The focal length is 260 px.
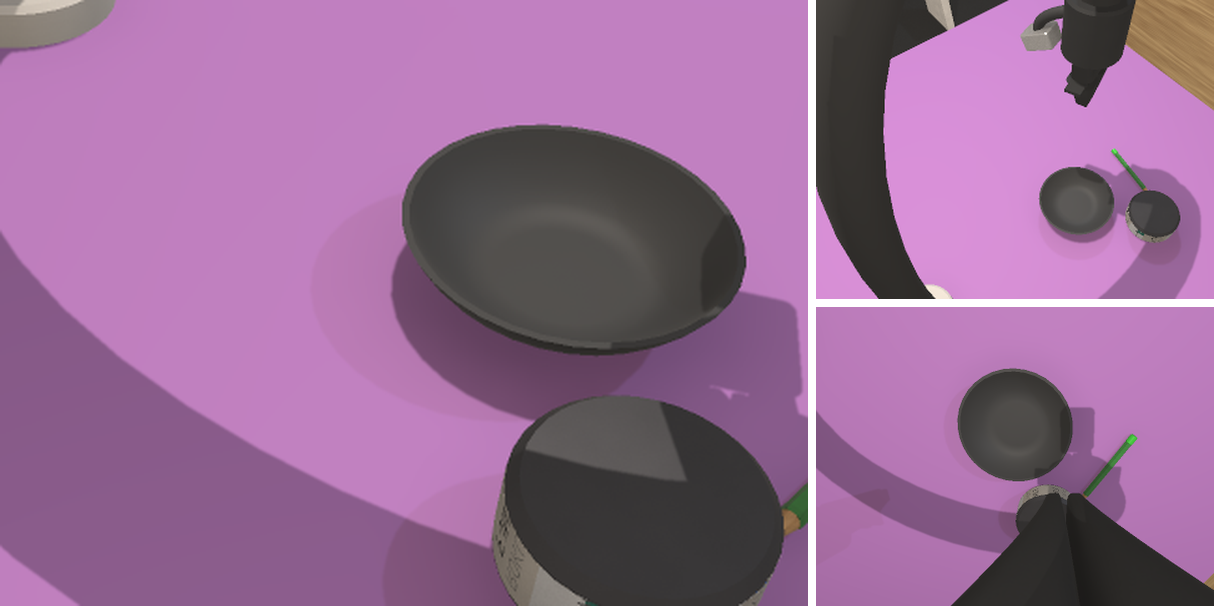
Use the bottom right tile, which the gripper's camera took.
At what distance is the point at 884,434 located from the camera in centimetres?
35.0

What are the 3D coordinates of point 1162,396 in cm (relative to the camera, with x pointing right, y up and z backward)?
(16.7, 6.8, -28.8)

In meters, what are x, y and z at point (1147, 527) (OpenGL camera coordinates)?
(0.191, -0.102, -0.356)

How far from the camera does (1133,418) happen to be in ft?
0.990

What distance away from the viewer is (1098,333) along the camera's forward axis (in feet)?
0.898

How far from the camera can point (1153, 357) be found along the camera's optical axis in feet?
0.902

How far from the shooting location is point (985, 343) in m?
0.292

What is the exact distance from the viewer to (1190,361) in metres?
0.271

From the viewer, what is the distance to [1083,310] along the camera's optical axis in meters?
0.268

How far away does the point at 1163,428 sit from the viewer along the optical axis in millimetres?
301

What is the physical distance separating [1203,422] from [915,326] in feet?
1.119

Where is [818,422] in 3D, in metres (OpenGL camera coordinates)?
(-0.251, 0.043, -0.355)

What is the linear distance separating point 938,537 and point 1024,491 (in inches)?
6.36

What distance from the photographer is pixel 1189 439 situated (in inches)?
11.89

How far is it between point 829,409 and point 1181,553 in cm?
52.2
